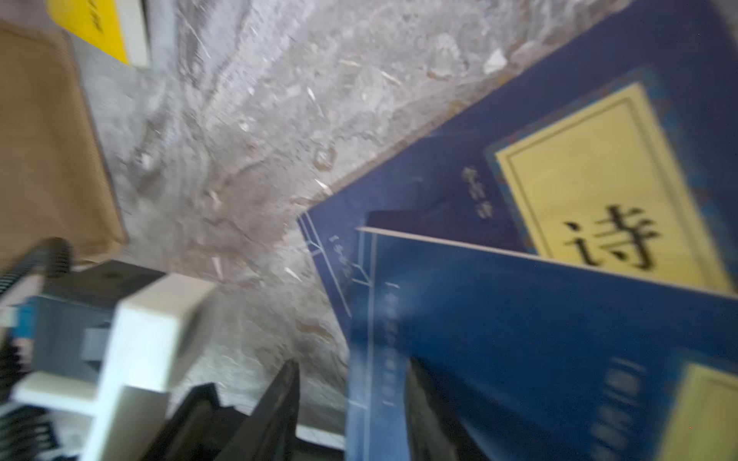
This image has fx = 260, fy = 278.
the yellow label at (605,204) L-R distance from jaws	right 6.7 cm
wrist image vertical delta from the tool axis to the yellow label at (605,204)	up 6.2 cm
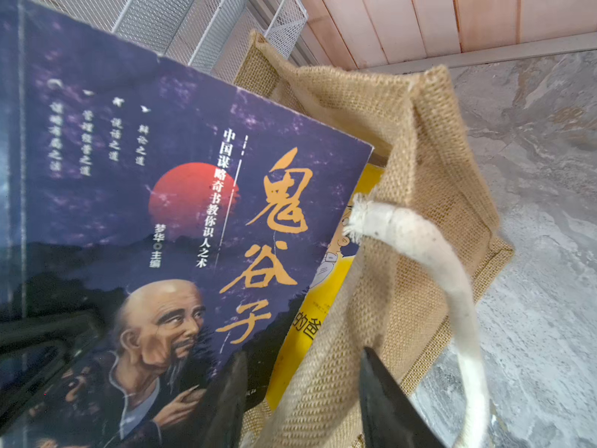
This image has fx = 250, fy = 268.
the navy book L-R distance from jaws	left 5.3 cm
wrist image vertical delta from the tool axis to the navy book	up 5.3 cm
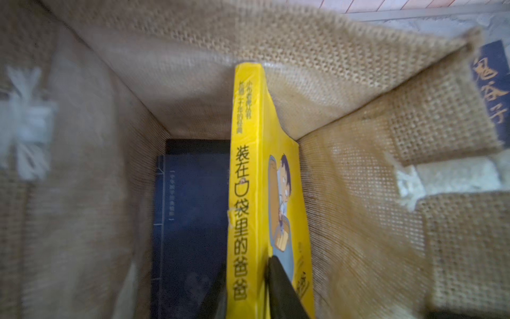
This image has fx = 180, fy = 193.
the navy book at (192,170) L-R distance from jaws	left 6.2 cm
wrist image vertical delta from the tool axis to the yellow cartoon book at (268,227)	up 2.7 cm
